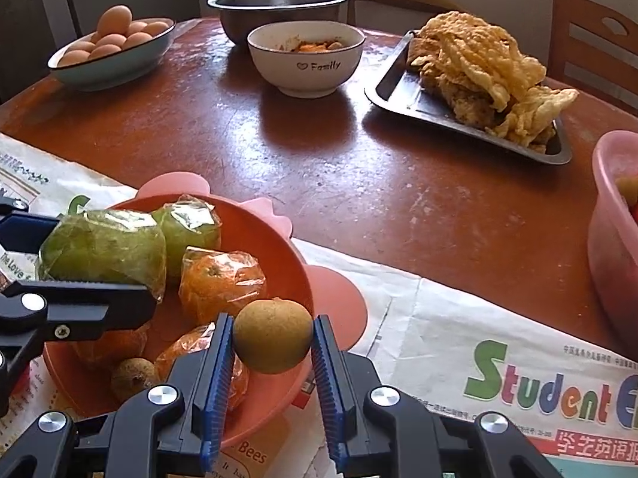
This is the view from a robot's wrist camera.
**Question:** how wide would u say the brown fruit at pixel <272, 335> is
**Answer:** 25 millimetres.

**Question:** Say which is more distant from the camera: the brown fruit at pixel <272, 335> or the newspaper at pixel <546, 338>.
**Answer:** The newspaper.

